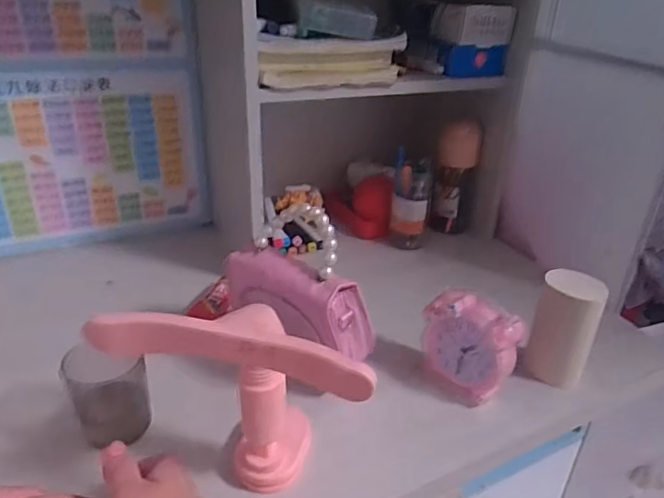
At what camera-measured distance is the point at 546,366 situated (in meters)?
0.56

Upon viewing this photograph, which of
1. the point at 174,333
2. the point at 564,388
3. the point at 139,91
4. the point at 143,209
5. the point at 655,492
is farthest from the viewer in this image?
the point at 655,492

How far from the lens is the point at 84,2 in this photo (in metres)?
0.67

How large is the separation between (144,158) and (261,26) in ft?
0.84

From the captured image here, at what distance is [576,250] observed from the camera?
28.33 inches

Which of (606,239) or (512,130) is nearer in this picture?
(606,239)

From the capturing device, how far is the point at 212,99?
785mm

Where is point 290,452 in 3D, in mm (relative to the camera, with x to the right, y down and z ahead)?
(-35, 175, 462)

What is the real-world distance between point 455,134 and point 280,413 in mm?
557

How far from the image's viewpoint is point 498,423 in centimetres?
55.4

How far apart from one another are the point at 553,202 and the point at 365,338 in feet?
1.29

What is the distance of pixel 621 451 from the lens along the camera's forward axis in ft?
3.36

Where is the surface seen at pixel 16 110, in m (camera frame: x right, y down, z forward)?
(-0.391, -0.172, 0.694)

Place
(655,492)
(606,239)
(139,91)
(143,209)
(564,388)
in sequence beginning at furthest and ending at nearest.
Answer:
(655,492) > (143,209) > (139,91) > (606,239) > (564,388)

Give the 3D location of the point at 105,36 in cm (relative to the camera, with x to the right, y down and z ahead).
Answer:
(-28.4, -26.7, 69.3)

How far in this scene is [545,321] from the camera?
21.75 inches

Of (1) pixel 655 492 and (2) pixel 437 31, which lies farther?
(1) pixel 655 492

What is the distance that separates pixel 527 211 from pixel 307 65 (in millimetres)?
393

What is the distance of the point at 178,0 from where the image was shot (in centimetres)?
71.0

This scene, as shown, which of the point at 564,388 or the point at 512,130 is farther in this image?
the point at 512,130

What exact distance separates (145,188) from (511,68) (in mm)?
558

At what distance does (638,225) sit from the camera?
24.78 inches

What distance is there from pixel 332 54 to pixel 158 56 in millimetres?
245
